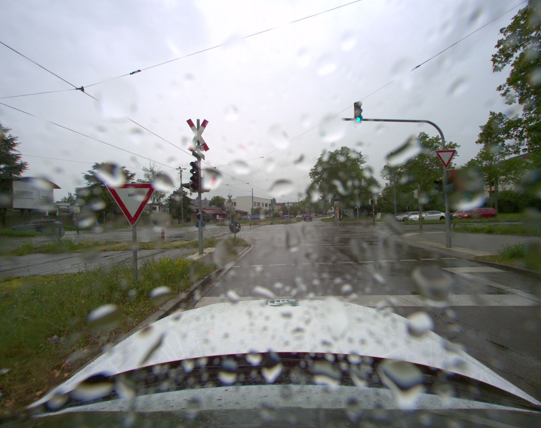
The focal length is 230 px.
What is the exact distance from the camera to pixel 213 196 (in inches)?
2794

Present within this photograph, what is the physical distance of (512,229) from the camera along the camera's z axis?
11.8 metres

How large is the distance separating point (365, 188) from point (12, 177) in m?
63.4

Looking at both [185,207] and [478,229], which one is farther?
[185,207]

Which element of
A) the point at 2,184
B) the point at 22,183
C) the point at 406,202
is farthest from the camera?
the point at 406,202

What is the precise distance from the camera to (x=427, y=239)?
11.5 m

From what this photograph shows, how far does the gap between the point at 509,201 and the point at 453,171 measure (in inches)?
1104

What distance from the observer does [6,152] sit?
38913mm

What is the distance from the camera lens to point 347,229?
752 inches

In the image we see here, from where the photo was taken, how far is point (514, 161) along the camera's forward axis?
3373 cm

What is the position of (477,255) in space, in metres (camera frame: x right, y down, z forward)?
(6.59, 1.30, 7.10)

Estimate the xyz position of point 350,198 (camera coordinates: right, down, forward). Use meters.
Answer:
(21.15, -3.97, 59.72)

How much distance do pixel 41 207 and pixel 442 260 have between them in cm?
6321

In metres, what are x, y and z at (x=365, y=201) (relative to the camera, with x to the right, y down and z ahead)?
(24.34, -3.22, 58.11)

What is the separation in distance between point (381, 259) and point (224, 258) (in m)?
5.18

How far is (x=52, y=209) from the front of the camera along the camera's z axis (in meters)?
49.2

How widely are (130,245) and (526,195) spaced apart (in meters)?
78.1

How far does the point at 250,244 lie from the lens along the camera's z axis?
36.8ft

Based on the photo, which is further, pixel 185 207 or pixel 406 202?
pixel 406 202

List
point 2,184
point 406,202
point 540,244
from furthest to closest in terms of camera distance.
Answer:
point 406,202, point 2,184, point 540,244

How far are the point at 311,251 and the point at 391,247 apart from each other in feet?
11.5

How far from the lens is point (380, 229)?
1874 cm

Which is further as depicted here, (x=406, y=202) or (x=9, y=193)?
(x=406, y=202)
